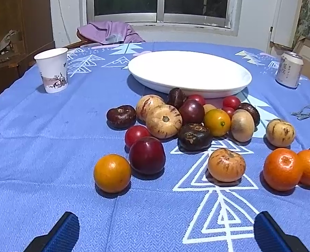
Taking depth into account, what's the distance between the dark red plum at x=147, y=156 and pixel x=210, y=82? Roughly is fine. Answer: Around 279 millimetres, point to point.
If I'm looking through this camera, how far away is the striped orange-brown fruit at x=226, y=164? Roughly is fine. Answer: Roughly 199 millimetres.
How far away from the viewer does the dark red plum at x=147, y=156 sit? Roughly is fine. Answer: It's roughly 209 millimetres from the lens.
